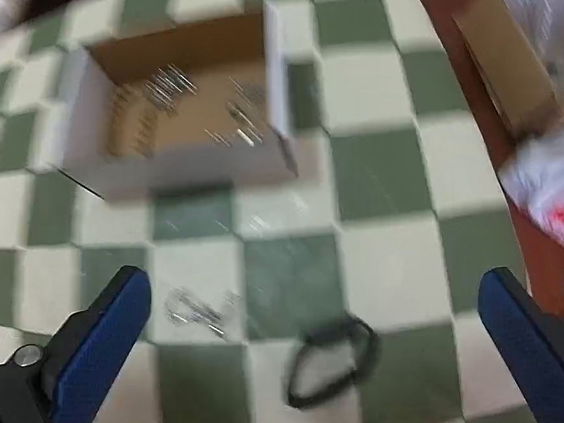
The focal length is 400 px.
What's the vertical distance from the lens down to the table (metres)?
The camera is at 0.288 m.
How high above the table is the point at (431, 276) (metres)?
Its height is 0.000 m.
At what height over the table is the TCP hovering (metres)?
The tips are 0.156 m up.
